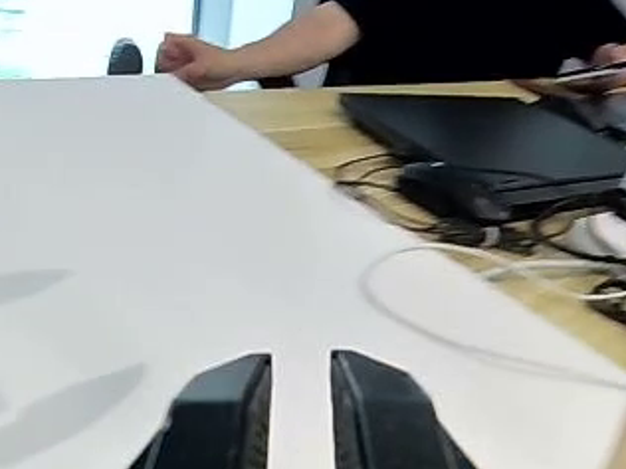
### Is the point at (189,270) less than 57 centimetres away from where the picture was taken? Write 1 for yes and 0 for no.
1

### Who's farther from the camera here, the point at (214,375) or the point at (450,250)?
the point at (450,250)

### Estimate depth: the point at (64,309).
33.1 centimetres

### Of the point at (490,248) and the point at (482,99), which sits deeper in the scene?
the point at (482,99)

